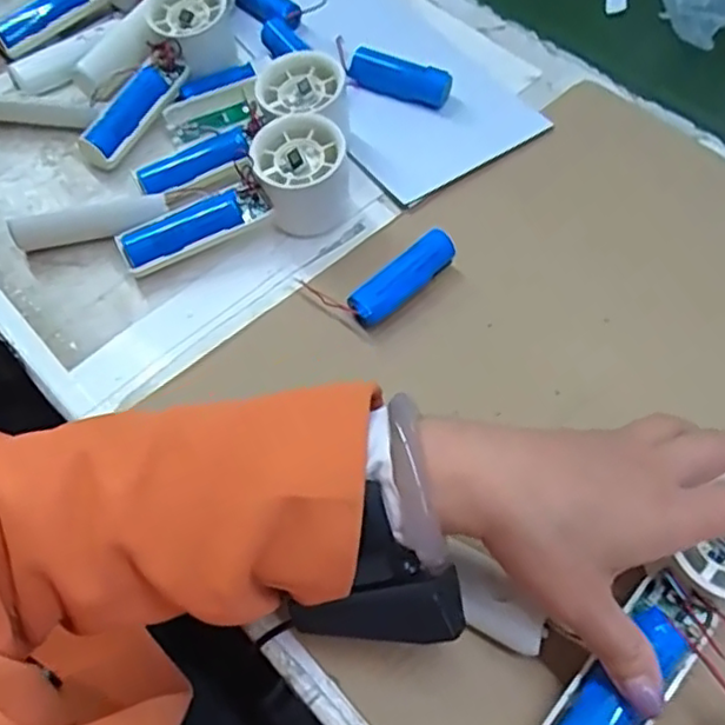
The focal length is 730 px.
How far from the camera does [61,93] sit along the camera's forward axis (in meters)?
0.53

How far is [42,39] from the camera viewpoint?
54.5 cm

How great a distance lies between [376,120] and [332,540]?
13.49 inches

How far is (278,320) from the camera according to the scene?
440 mm

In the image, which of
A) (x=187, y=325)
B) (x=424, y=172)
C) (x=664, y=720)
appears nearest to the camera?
(x=664, y=720)

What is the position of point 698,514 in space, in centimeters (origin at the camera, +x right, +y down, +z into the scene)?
(13.3, 6.0, 29.6)

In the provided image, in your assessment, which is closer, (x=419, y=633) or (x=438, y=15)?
(x=419, y=633)

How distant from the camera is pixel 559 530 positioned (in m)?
0.28

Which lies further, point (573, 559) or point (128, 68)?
point (128, 68)

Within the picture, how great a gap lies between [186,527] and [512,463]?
0.13 m

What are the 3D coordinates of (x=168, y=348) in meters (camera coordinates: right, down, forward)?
(-0.116, -0.008, 0.428)

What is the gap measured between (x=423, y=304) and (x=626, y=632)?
216 millimetres

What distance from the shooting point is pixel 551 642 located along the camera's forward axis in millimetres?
332

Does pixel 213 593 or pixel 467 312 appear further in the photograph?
pixel 467 312

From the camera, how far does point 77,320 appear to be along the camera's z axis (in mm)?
431

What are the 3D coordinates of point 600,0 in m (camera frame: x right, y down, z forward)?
(0.196, -0.299, 0.616)

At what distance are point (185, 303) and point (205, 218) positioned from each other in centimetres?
5.3

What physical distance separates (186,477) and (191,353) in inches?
6.16

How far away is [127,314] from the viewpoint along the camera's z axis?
0.44 metres

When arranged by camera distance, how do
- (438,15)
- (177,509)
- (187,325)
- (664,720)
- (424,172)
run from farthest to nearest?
(438,15) > (424,172) > (187,325) > (664,720) > (177,509)

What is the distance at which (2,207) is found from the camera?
47.7 centimetres

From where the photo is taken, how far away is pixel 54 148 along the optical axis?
0.51m

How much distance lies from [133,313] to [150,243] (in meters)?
0.04
